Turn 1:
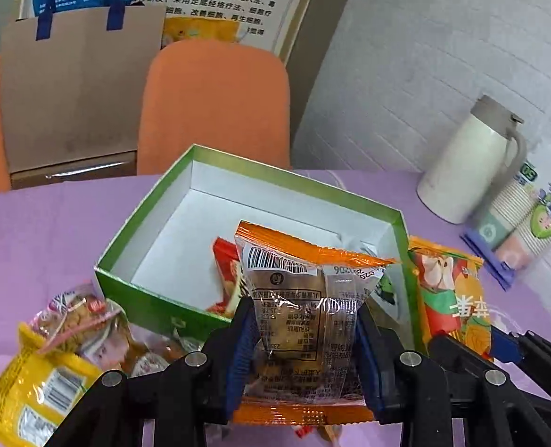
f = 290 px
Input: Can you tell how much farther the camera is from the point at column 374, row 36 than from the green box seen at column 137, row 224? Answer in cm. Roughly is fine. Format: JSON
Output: {"value_cm": 46}
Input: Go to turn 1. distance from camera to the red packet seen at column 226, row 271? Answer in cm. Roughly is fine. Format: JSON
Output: {"value_cm": 24}
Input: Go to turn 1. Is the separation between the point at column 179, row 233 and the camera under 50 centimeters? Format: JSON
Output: {"value": true}
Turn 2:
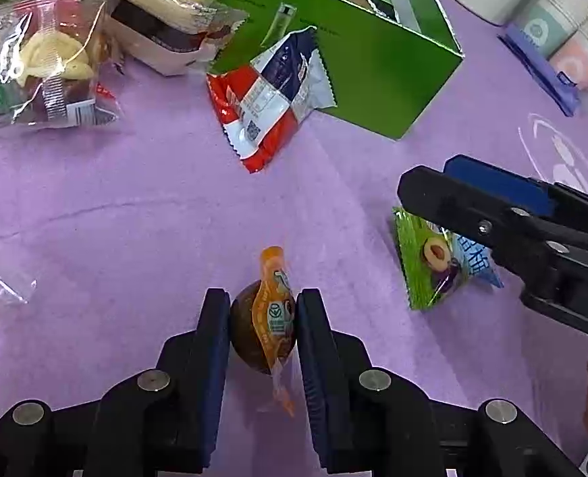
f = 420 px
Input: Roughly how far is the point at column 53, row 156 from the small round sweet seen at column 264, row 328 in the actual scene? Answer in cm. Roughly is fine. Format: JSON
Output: {"value_cm": 11}
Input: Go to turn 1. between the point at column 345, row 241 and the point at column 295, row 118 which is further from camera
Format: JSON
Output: {"value": "point at column 295, row 118"}
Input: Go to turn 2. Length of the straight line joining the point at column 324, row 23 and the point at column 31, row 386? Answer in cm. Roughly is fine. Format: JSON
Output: {"value_cm": 19}
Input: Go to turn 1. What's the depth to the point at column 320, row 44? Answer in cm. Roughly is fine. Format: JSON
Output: {"value_cm": 87}
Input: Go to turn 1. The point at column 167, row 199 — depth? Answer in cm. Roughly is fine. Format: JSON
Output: {"value_cm": 30}
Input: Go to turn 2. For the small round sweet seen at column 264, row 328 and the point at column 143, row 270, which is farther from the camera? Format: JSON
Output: {"value": "point at column 143, row 270"}
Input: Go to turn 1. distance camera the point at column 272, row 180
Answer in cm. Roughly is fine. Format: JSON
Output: {"value_cm": 34}
